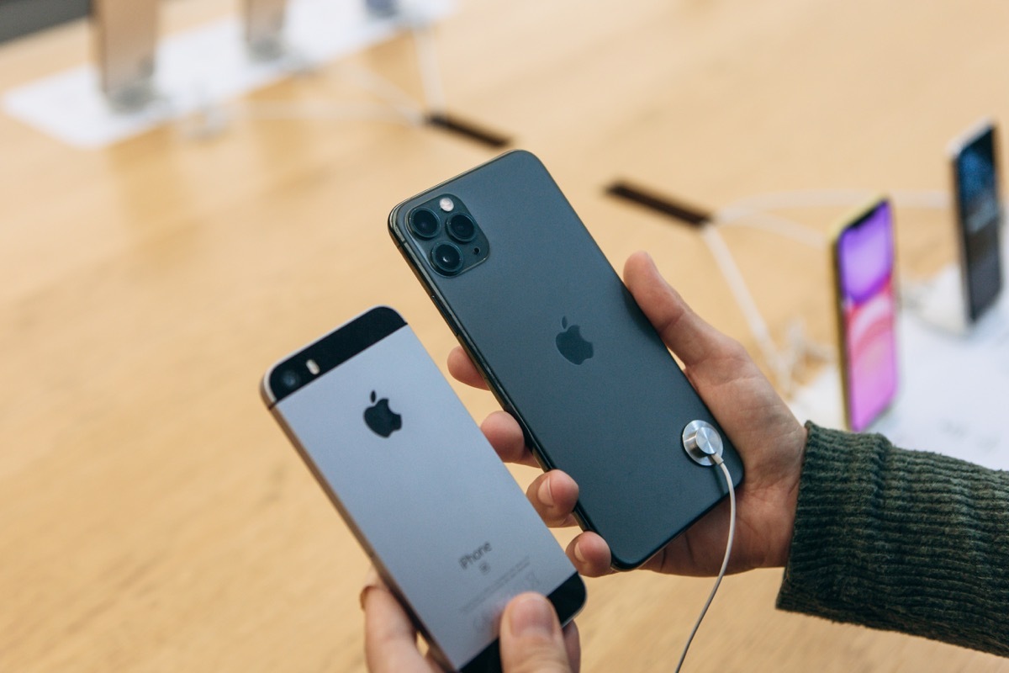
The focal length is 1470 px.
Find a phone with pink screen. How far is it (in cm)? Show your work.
Location: (866, 313)
Edge pixels: (866, 426), (868, 206)
Size in pixels = √((868 - 866)² + (426 - 206)²) = 220 px
Physical size ≈ 14.6 cm
Distance = focal length × physical size / size in pixels = 1470 × 14.6 / 220 = 97.6 cm
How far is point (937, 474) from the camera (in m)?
0.839
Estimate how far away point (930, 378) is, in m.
1.039
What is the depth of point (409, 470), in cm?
75.4
